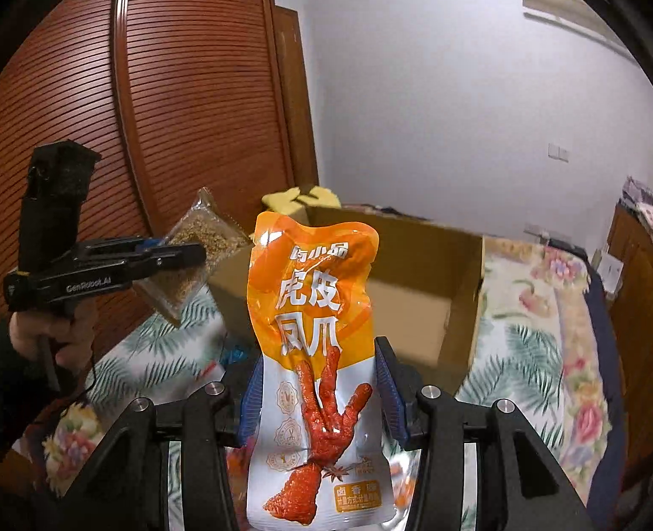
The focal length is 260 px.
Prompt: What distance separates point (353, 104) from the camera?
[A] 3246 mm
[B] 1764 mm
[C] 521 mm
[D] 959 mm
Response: B

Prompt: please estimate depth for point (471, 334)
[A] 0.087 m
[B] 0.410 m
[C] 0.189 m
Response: C

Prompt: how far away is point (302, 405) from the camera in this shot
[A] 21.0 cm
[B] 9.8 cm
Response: B

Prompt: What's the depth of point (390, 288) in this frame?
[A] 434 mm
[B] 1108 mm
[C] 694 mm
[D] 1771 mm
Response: A

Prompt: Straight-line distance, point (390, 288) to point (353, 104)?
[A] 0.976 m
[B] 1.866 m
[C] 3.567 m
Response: B

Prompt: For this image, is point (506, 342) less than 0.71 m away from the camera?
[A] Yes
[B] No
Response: A

